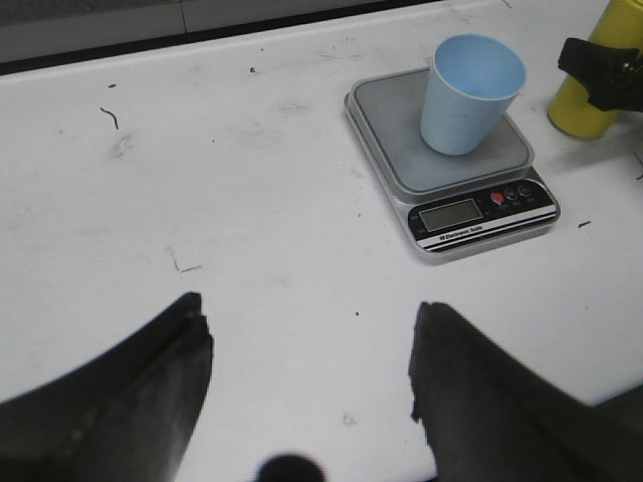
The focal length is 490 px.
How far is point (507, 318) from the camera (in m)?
0.410
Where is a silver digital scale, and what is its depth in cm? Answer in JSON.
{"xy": [472, 203], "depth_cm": 44.4}
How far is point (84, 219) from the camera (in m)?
0.429
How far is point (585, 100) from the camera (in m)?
0.495
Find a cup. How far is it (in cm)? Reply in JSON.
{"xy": [476, 74], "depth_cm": 43.5}
